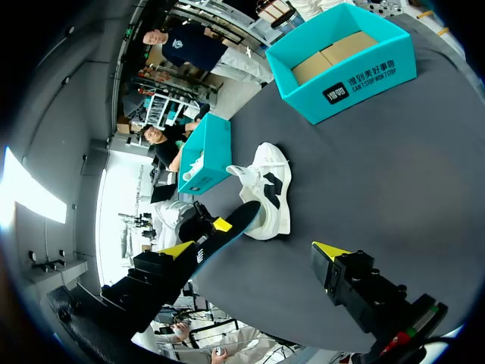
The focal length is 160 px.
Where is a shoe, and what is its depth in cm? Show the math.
Pixel: (265, 180)
Opposite edges: (241, 198), (289, 184)
Size in pixels = √((289 - 241)² + (198 - 184)²) = 50 px
True size ≈ 13.9 cm
Distance from the camera = focal length × true size / size in pixels = 160 × 13.9 / 50 = 44.5 cm
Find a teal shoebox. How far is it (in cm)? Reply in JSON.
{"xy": [211, 136], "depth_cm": 66.0}
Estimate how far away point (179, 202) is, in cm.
51.2
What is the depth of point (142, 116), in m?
2.891
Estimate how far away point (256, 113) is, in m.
0.616
